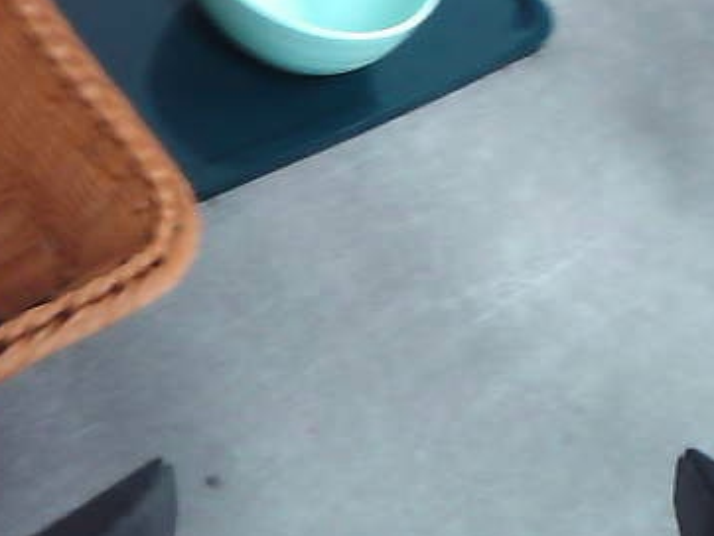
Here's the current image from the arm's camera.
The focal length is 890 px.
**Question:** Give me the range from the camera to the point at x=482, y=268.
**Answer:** 421 mm

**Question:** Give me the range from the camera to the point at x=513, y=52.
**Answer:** 488 mm

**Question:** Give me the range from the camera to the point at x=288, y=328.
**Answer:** 376 mm

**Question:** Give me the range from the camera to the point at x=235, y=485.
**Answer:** 340 mm

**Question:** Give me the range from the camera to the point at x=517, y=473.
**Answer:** 376 mm

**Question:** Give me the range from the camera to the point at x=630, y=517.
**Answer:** 382 mm

